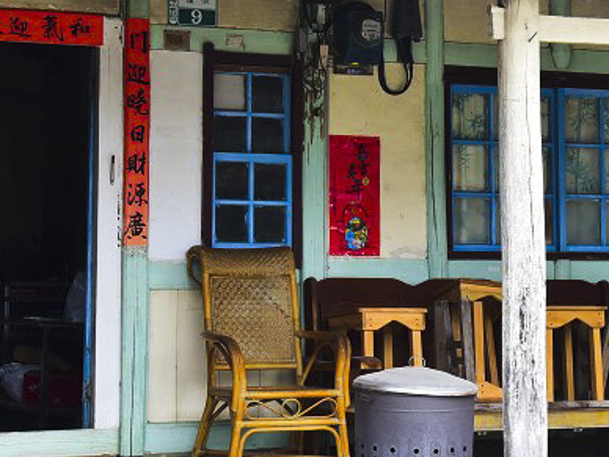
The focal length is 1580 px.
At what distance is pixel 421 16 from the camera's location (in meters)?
8.14

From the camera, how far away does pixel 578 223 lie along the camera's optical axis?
8530 mm

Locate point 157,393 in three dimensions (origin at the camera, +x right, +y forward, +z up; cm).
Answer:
(-70, 764, -79)

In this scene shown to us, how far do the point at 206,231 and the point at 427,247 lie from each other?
1.21 m

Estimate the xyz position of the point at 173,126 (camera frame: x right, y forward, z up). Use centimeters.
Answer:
(-64, 771, 50)

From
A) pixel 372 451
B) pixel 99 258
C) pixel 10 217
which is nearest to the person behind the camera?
pixel 372 451

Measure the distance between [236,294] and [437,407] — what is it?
1.78 meters

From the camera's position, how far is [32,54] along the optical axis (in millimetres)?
12071

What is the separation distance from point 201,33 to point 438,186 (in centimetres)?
149

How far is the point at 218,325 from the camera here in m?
7.53

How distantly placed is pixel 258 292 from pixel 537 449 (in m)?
1.84

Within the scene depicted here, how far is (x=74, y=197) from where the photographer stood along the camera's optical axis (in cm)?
1065

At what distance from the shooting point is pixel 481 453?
8329mm

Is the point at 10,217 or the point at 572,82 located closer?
the point at 572,82

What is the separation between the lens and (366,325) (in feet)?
24.2

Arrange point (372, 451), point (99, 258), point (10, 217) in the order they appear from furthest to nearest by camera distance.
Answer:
point (10, 217), point (99, 258), point (372, 451)

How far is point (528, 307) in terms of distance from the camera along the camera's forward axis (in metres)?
6.38

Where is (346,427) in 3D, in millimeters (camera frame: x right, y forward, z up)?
(192, 7274, -914)

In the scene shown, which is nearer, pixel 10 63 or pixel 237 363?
pixel 237 363

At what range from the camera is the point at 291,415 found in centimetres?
781

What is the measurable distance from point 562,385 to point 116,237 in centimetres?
239

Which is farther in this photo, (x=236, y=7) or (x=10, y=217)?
(x=10, y=217)

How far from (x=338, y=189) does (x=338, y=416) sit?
4.34 feet
